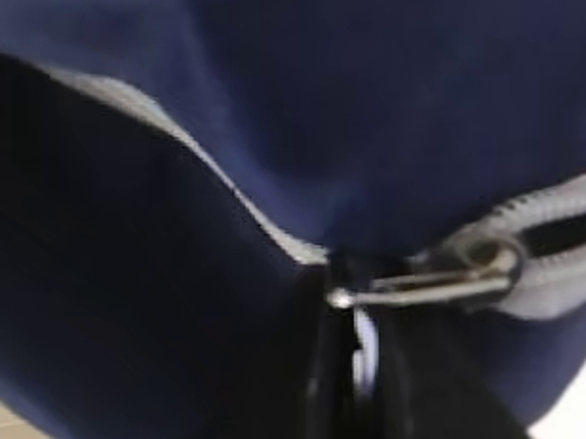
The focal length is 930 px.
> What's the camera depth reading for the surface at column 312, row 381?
About 9.0 centimeters.
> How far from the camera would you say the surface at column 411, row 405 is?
About 8.5 centimeters from the camera.
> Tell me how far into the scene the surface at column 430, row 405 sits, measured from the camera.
The surface at column 430, row 405 sits about 8.5 centimeters away.
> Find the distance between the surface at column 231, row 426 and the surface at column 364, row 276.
Around 3.4 centimeters.
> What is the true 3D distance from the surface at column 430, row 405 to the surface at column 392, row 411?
My estimate is 0.3 centimeters.
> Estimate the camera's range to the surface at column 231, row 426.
Depth: 8.3 centimeters.
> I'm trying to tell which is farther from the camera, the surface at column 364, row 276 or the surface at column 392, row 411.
I think the surface at column 364, row 276.
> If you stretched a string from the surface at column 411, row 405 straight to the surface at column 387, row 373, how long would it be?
I'd say 0.7 centimeters.
